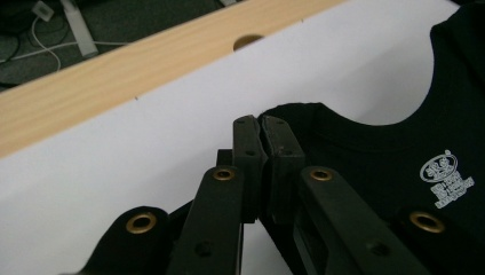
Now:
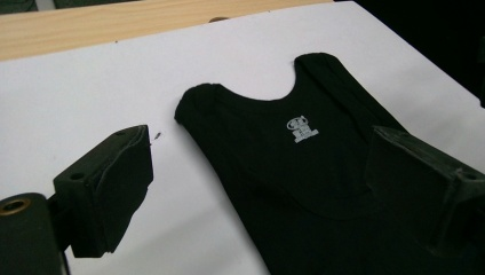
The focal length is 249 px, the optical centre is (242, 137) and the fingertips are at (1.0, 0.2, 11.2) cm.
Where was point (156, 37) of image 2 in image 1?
[178, 84]
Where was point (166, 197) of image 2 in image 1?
out of view
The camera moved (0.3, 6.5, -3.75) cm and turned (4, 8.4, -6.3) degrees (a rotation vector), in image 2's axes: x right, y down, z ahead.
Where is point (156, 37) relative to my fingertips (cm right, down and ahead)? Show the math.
Match in image 1: (178, 84)
Lens distortion: small
Without the rotation = (178, 84) rotated by (-4, -8.4, 6.3) degrees = (144, 91)
Disparity in y = 91 - 37 = 54 px
Pixels from centre = 91 - 137 = -46 px
Depth = (focal length * move down - pixels from centre * move ahead) / disparity = (249 * 6.5 - (-46) * (-3.75)) / 54 = (1618.5 - 172.5) / 54 = 1446 / 54 = 26.8 cm
Right of the camera = (x - centre x) * depth / focal length = (156 - 242) * 26.8 / 249 = -9.3 cm
Down from the camera = (y - centre y) * depth / focal length = (37 - 137) * 26.8 / 249 = -10.8 cm
Offset = (right, down, depth) - fingertips = (-9.3, -10.8, 26.8) - (1.0, 0.2, 11.2) = (-10.3, -11.0, 15.6) cm
Would closing now pinch that exact spot? no
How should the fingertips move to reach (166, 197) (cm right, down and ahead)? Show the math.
Match in image 1: out of view, so can't triangulate
Depth: about 17.8 cm
Right of the camera = (x - centre x) * depth / focal length = (166 - 242) * 17.8 / 249 = -5.4 cm
Down from the camera = (y - centre y) * depth / focal length = (197 - 137) * 17.8 / 249 = 4.3 cm
Offset = (right, down, depth) - fingertips = (-5.4, 4.3, 17.8) - (1.0, 0.2, 11.2) = (-6.4, 4.1, 6.6) cm
Would closing now pinch that exact spot? no
